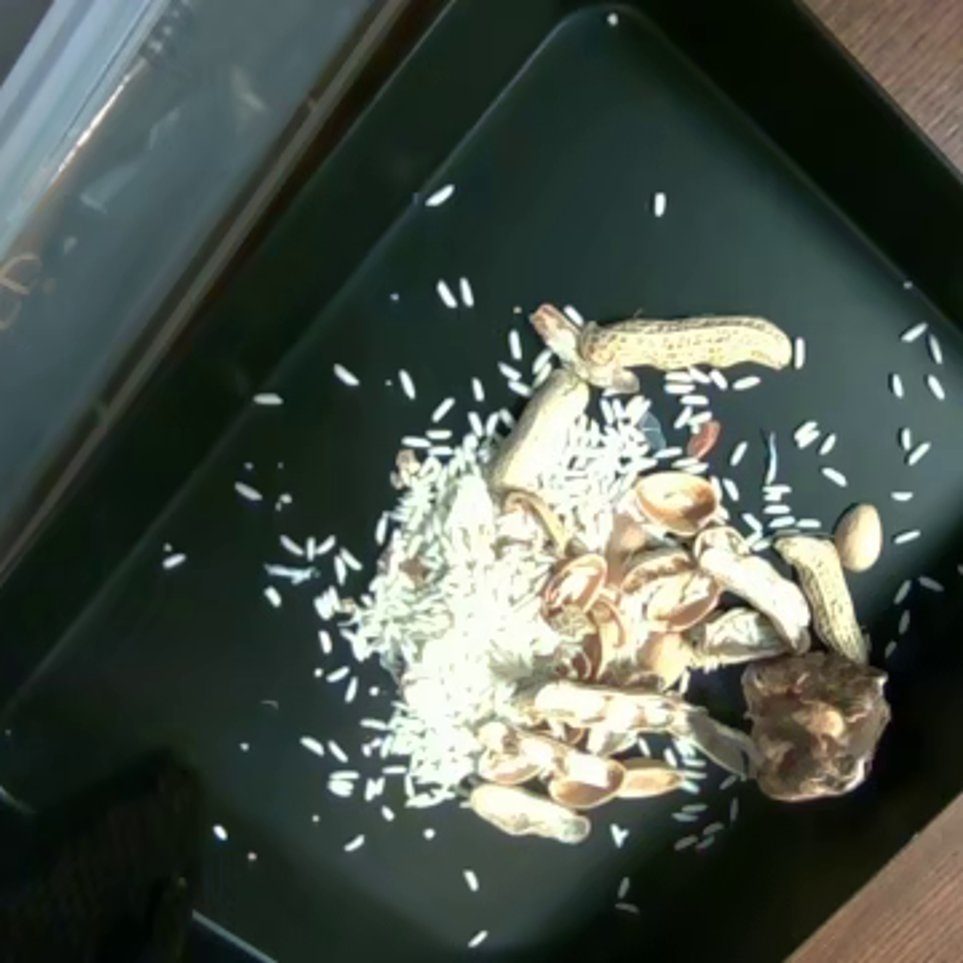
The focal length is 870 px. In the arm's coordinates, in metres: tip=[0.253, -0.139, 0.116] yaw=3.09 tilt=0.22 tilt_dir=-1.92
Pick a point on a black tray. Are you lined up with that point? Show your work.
Black tray: at (571, 108)
Where the gripper would land: (583, 516)
Offset right in the image ≈ -0.002 m
Offset up in the image ≈ 0.095 m
Image right, in the arm's axes = (cos(yaw), sin(yaw)) = (cos(3.09), sin(3.09)) = (-0.999, 0.052)
Image up, in the arm's axes = (-sin(yaw), cos(yaw)) = (-0.052, -0.999)
Move = offset right × image right + offset up × image up = -0.002 × (-0.999, 0.052) + 0.095 × (-0.052, -0.999) = (-0.003, -0.095) m
New position = tip + move = (0.253, -0.139) + (-0.003, -0.095) = (0.250, -0.234) m
Length of the move = √((-0.003)² + (-0.095)²) = 0.095 m
Lined up (within 0.02 m)? 0.095 ≥ 0.02, so no
